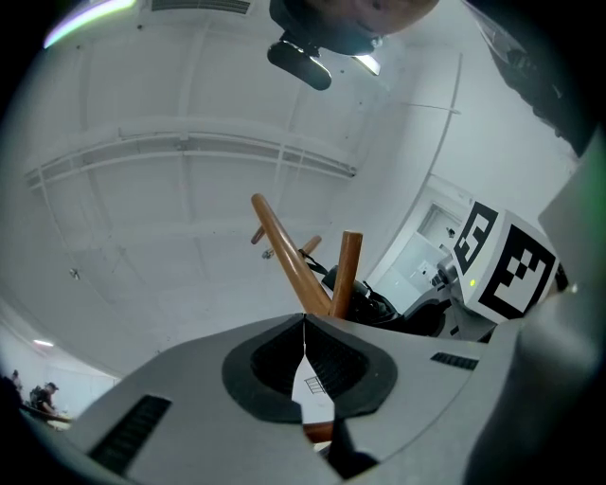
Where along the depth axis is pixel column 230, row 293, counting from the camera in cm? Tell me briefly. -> Pixel column 230, row 293 sits 304 cm from the camera.
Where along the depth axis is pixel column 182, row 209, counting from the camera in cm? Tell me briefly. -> Pixel column 182, row 209 sits 168 cm from the camera.
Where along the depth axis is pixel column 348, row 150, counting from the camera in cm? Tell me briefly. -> Pixel column 348, row 150 sits 218 cm from the camera.
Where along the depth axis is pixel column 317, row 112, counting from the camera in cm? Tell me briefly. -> Pixel column 317, row 112 sits 158 cm from the camera.
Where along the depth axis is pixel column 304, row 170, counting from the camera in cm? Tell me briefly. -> Pixel column 304, row 170 sits 219 cm from the camera.
